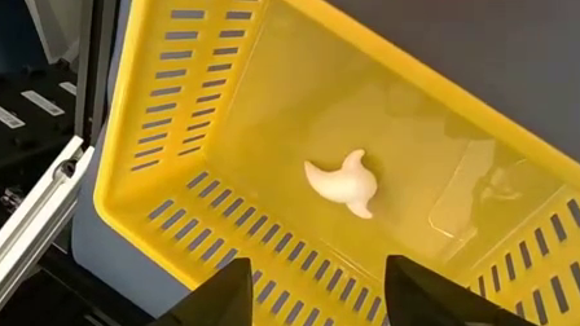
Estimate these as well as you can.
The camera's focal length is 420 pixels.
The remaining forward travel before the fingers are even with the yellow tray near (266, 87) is 83 mm.
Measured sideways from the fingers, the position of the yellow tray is 15 mm left.
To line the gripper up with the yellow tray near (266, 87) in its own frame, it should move 15 mm left and 43 mm up.
